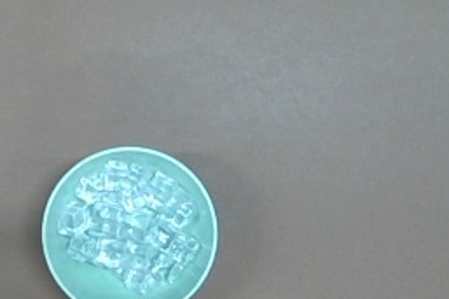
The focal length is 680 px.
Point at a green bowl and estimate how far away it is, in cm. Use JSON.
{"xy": [130, 238], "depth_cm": 54.8}
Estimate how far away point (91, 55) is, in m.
0.548
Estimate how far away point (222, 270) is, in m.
0.574
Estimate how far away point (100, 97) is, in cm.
55.3
